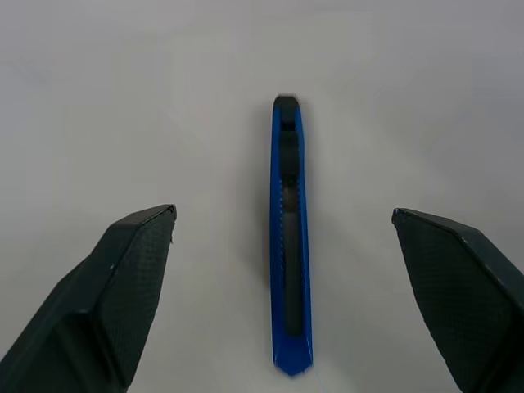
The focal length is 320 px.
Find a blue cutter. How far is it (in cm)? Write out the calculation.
Location: (288, 216)
Edge pixels: (270, 236), (307, 234)
Apparent size = √((307 − 270)² + (236 − 234)²) = 37 px
Physical size ≈ 1.6 cm
Depth = focal length × physical size ÷ apparent size = 320 × 1.6 ÷ 37 = 13.8 cm
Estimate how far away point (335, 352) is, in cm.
11.5
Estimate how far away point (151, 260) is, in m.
0.080
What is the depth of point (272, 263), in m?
0.134
